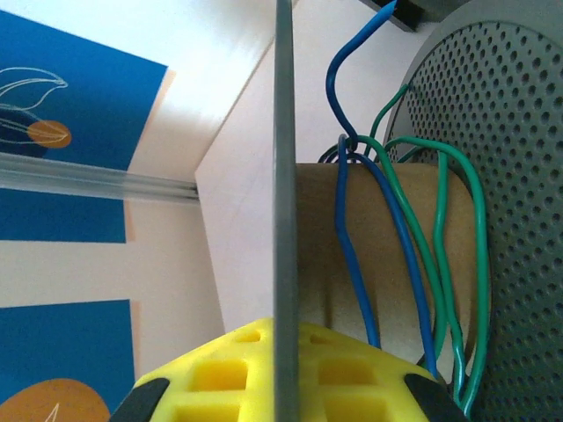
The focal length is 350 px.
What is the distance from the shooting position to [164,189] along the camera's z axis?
0.72 meters

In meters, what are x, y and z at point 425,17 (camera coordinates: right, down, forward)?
(0.130, -0.175, 0.310)

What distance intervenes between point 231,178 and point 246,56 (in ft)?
0.65

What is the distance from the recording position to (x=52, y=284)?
52.7 centimetres

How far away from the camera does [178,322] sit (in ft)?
1.97

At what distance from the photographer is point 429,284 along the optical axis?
10.4cm

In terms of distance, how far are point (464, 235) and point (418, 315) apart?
0.03 meters

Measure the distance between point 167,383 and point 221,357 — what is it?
0.041 feet

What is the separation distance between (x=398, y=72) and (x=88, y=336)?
546 mm

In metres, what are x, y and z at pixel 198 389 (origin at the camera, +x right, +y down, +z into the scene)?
(-0.015, 0.033, 0.064)

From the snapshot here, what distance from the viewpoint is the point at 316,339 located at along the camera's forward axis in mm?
81

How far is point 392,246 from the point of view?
10.5 centimetres

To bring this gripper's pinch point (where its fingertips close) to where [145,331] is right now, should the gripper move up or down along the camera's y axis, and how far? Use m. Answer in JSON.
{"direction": "down", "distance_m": 0.163}

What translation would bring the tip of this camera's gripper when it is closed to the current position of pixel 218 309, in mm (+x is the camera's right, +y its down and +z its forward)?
(-121, 153, 560)

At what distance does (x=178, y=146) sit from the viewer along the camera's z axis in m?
0.66

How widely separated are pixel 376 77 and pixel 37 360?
560mm

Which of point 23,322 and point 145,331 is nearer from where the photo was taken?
point 23,322

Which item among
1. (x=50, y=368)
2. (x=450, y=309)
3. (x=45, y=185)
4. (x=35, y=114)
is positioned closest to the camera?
(x=450, y=309)

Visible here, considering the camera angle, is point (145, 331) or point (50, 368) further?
point (145, 331)

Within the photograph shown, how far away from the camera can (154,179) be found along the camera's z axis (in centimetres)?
71.5

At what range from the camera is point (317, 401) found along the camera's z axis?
5.7 cm

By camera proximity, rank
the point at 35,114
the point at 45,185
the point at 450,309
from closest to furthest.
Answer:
1. the point at 450,309
2. the point at 35,114
3. the point at 45,185

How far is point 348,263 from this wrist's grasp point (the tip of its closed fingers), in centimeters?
2.7

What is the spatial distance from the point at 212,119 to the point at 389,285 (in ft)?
1.92

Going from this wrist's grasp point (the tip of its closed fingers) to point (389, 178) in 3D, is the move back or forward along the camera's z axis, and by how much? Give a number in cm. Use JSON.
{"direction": "forward", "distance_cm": 1.8}

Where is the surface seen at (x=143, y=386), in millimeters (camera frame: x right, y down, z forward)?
(-25, 32, 63)

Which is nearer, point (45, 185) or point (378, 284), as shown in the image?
point (378, 284)
